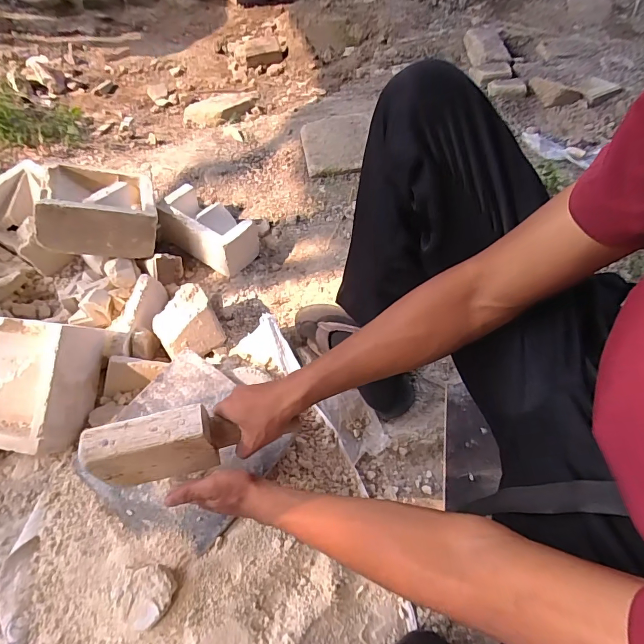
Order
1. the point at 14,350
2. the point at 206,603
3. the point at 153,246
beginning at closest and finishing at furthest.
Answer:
the point at 206,603 → the point at 14,350 → the point at 153,246

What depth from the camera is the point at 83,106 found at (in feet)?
5.313

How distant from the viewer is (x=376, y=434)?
2.241 feet

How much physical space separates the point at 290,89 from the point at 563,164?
3.666 feet

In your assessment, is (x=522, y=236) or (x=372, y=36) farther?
(x=372, y=36)

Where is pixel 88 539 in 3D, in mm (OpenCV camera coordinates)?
(-321, 299, 553)

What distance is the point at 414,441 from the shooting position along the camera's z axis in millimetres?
681

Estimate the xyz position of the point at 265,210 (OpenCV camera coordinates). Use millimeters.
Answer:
(-136, -270, 973)

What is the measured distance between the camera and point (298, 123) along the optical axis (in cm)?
117.7

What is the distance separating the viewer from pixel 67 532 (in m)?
0.563

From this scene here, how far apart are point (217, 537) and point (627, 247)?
56.9 centimetres

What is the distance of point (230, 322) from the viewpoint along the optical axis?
0.813 meters

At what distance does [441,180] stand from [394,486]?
18.58 inches

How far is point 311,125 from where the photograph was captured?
43.07 inches

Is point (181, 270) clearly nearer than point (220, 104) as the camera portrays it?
Yes

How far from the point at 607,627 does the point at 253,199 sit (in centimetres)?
97.4

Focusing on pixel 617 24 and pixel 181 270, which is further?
pixel 617 24

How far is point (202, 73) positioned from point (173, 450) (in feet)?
6.032

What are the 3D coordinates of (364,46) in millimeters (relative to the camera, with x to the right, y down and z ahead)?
(164, -1077, 1570)

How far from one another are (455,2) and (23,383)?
198.8 cm

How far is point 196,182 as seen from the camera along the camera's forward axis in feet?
3.311

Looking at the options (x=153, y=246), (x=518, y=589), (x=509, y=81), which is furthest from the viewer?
(x=509, y=81)

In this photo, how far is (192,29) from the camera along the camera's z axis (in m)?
2.105
